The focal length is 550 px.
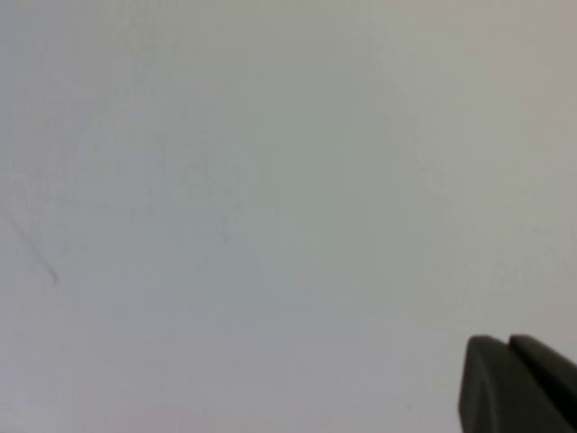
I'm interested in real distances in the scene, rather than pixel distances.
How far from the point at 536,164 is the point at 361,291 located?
210 millimetres

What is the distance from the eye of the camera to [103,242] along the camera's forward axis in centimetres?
54.3

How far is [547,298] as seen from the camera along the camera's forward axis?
56.9 cm

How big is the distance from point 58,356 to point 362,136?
0.376 meters

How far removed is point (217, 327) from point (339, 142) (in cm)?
22.5

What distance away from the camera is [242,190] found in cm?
53.8

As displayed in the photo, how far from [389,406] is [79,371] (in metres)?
0.325

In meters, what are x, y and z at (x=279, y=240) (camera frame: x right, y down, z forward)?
(-0.008, 0.012, 0.550)

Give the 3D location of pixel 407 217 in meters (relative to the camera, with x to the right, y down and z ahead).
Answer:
(0.120, -0.011, 0.544)

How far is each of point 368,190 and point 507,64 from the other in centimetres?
17.0

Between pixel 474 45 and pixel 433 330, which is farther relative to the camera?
pixel 433 330

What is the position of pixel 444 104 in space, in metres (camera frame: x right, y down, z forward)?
(0.148, -0.117, 0.519)

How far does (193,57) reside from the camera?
0.509 meters

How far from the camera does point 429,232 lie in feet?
1.797

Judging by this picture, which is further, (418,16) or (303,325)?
(303,325)

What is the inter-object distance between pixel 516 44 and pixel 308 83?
0.191 meters

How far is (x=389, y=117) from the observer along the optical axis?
0.523 m

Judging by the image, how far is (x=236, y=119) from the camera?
20.55 inches

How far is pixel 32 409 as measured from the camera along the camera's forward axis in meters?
0.562

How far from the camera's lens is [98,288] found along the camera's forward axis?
55.1 cm
